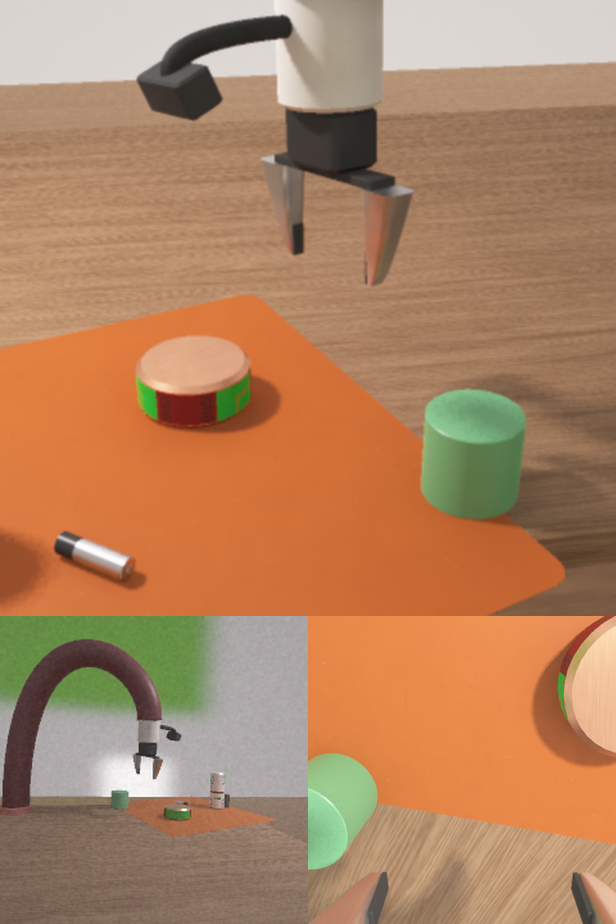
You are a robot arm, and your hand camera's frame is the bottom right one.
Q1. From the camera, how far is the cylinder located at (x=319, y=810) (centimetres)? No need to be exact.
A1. Estimated at 22 cm.

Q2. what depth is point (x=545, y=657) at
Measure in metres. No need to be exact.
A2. Somewhere near 0.23 m.

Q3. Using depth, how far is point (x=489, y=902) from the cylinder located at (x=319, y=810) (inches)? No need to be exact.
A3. roughly 7 in

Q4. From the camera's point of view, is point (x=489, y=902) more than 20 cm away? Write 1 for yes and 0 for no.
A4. 1

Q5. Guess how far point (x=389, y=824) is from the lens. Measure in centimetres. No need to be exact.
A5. Depth: 29 cm.

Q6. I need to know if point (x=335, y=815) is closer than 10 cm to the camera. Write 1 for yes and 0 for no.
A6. 0

